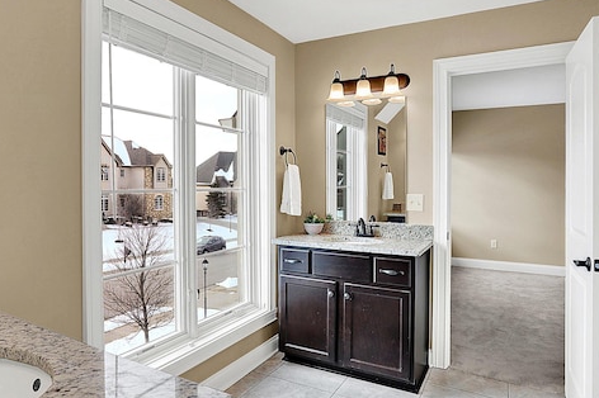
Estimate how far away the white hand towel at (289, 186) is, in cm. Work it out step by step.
Edges: (290, 163), (290, 215)
Real span ≈ 40.2 cm
Apparent span = 215 - 163 = 52 px
Focal length ≈ 450 px
Depth = focal length · real span / apparent span = 450 · 40.2 / 52 = 347.9 cm
